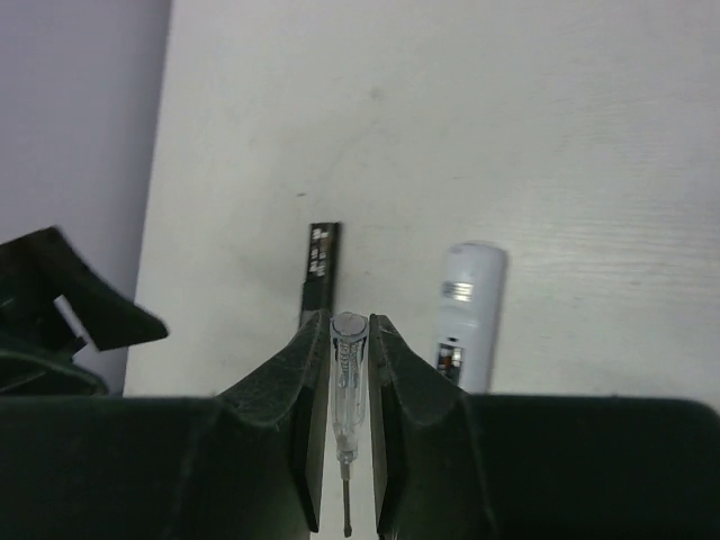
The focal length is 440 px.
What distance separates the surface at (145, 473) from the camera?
30 millimetres
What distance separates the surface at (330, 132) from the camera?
453 millimetres
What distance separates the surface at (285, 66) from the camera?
513 millimetres
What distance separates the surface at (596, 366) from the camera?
271 millimetres
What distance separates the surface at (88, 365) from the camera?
747 millimetres
